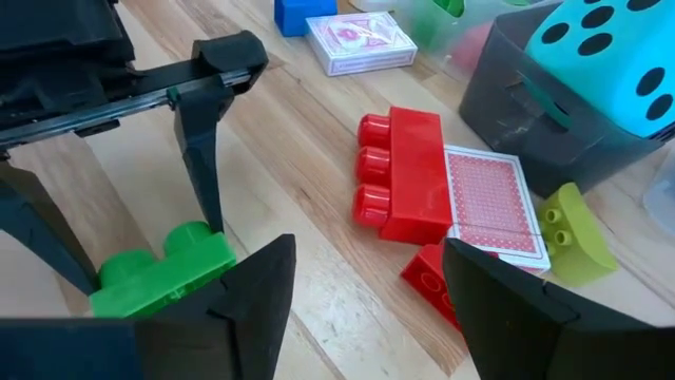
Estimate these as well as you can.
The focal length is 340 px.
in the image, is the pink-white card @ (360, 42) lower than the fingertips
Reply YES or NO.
NO
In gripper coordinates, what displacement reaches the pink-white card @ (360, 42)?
0.4 inches right / 2.9 inches up / 9.8 inches forward
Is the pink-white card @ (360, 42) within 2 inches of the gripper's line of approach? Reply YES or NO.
NO
